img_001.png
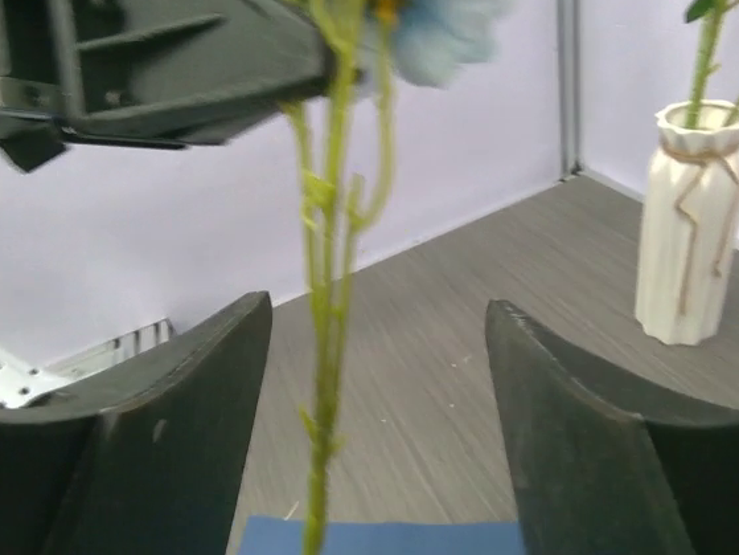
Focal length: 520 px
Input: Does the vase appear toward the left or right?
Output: right
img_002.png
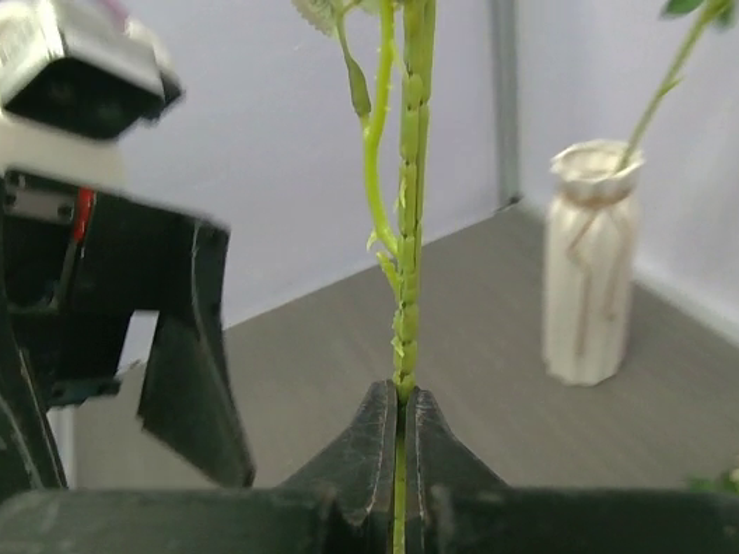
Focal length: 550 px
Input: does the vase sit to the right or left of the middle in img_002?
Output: right
